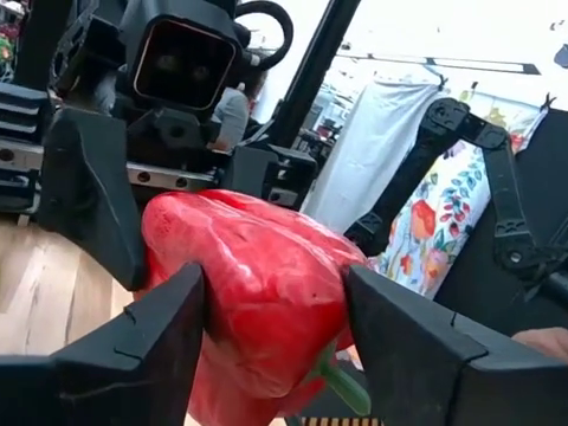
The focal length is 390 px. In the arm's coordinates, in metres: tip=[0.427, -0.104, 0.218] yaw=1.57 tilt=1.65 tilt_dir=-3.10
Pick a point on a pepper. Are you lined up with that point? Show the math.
Pepper: at (257, 284)
Going straight down, the gripper lands at: (282, 283)
Error right in the picture ≈ -0.010 m
Error up in the picture ≈ -0.015 m
Picture right, in the arm's axes = (cos(yaw), sin(yaw)) = (cos(1.57), sin(1.57)) = (0.001, 1.000)
Picture up, in the arm's axes = (-sin(yaw), cos(yaw)) = (-1.000, 0.001)
Move = error right * picture right + error up * picture up = -0.010 * (0.001, 1.000) + (-0.015) * (-1.000, 0.001) = (0.015, -0.010) m
Goal = tip + move = (0.427, -0.104) + (0.015, -0.010) = (0.442, -0.114) m
Length of the move = sqrt(0.015^2 + (-0.010)^2) = 0.018 m
Lined up (within 0.02 m)? 0.018 < 0.02, so yes
